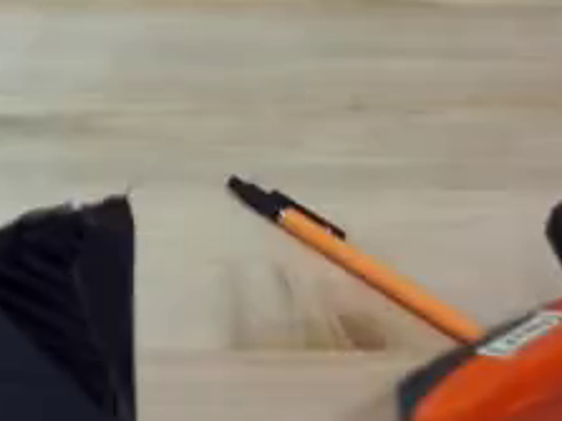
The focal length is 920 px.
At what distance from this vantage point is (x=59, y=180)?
1.521 ft

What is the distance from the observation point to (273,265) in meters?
0.46

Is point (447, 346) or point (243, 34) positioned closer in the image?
point (447, 346)

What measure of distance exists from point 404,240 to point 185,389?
0.452ft

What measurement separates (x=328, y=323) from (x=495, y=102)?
17.6cm

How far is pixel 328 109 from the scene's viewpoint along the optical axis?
1.695 feet

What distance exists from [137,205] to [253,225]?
60mm

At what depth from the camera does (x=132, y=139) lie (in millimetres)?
485

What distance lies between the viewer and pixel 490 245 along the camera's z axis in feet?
1.59

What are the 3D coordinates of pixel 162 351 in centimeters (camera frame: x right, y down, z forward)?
(-5.5, 6.5, 42.5)

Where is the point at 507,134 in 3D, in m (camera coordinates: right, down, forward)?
(0.122, -0.042, 0.527)

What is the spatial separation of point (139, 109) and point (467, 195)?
179mm

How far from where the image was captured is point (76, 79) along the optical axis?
50.1cm

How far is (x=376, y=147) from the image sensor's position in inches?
19.99

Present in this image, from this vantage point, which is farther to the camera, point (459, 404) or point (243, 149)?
point (243, 149)

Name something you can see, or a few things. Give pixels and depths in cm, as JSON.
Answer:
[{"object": "orange pen", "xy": [351, 263], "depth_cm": 45.8}]

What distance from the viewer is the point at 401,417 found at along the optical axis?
1.397 ft

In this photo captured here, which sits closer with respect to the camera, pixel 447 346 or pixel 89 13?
pixel 447 346
